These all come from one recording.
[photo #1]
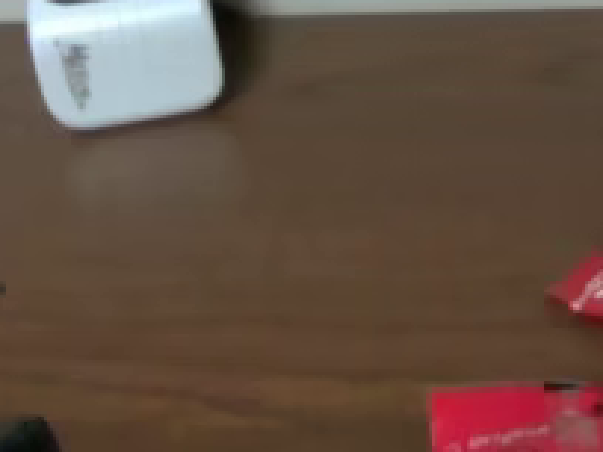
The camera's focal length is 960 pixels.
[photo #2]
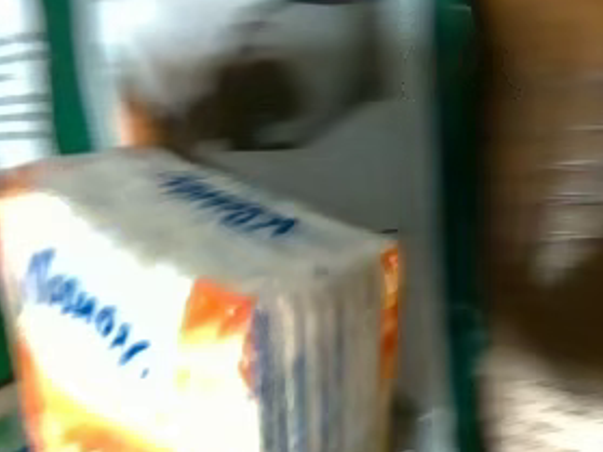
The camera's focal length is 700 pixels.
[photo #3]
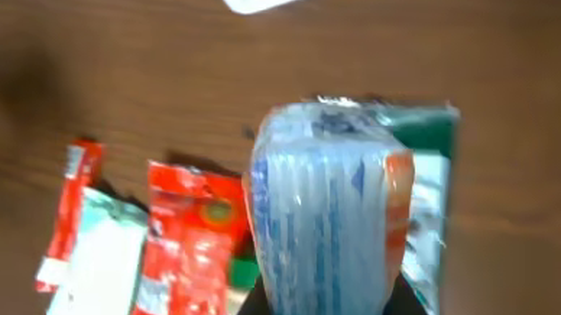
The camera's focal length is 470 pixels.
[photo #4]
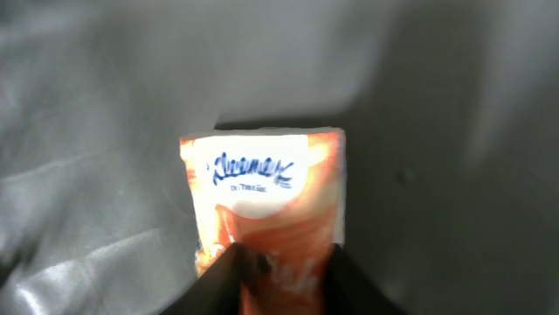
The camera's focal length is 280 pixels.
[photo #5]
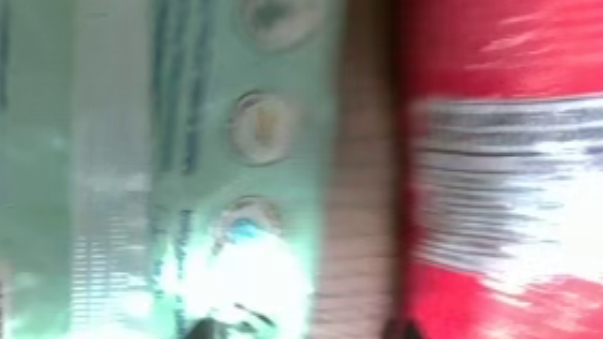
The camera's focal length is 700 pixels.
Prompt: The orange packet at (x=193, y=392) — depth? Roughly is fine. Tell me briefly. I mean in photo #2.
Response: Estimated at 9 cm.

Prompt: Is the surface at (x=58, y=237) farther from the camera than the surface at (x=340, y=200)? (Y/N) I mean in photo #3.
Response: Y

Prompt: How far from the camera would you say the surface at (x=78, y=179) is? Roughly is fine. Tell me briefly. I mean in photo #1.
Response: Somewhere near 50 cm.

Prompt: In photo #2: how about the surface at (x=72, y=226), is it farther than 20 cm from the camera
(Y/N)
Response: N

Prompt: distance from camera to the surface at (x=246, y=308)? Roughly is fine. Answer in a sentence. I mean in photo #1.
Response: It's 40 cm away.

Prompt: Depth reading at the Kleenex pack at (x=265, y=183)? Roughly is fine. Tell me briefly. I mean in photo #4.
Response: About 8 cm from the camera.

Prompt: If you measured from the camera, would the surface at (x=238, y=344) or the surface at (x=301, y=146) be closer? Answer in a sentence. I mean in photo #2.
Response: The surface at (x=238, y=344) sits closer.

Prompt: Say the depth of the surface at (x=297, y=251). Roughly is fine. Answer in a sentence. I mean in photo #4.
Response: Its depth is about 8 cm.

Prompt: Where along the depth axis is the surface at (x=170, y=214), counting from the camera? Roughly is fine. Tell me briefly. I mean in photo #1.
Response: 46 cm.

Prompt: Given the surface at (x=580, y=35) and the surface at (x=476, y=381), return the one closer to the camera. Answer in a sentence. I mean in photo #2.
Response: The surface at (x=580, y=35) is closest.

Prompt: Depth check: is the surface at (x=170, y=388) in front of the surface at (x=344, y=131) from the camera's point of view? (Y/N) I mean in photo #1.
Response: Y

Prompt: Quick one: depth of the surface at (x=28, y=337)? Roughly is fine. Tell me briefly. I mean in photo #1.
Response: Looks like 40 cm.

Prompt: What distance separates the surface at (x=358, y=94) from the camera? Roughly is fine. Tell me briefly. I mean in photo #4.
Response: About 12 cm.

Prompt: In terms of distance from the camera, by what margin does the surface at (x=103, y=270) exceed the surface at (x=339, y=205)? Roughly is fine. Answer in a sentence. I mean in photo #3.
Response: The gap is 40 cm.

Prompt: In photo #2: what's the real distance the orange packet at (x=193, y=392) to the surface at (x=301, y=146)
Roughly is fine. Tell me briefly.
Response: Around 4 cm.

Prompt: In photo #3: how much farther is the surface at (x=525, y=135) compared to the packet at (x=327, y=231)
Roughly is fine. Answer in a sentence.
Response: The surface at (x=525, y=135) is farther by 33 cm.

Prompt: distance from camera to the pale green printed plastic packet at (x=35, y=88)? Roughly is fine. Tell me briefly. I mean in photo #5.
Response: Looks like 10 cm.

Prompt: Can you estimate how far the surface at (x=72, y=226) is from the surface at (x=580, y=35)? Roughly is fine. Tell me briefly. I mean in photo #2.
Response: Straight line: 7 cm.

